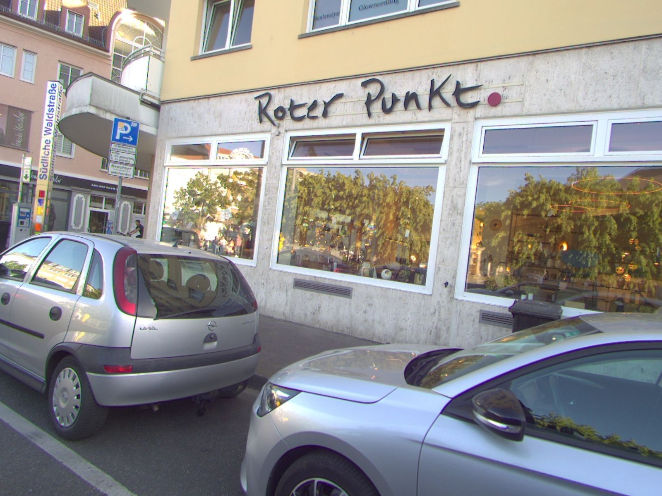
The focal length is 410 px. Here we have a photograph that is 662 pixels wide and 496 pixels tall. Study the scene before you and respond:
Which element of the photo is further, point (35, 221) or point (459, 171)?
point (35, 221)

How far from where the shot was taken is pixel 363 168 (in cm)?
705

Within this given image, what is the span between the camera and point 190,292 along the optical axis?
3598 millimetres

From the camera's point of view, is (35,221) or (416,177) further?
(35,221)

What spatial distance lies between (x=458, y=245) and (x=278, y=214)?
3542 mm

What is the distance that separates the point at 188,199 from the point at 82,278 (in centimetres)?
731

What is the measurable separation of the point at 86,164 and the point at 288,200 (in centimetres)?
2139

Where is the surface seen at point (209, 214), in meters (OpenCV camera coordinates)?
(-3.27, -0.86, 11.18)

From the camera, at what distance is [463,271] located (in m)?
6.03

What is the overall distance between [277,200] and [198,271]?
4.66m

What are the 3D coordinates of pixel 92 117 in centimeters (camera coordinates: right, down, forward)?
(-521, -276, 920)

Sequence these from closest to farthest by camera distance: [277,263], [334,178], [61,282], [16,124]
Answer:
[61,282] < [277,263] < [334,178] < [16,124]

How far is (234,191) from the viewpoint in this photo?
15332 millimetres

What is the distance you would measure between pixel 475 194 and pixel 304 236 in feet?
46.6

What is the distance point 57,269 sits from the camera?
11.8 ft

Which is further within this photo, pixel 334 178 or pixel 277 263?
pixel 334 178

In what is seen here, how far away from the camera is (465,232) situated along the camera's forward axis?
239 inches

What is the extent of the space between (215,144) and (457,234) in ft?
18.8

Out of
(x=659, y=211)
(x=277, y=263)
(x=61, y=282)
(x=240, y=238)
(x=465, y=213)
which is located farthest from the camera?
(x=659, y=211)

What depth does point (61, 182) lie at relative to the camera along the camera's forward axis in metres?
23.7

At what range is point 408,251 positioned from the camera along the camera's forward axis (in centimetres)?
2356

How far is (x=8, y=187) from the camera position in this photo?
2258 centimetres

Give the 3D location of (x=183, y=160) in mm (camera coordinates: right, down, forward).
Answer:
(-3651, -2075, 10331)
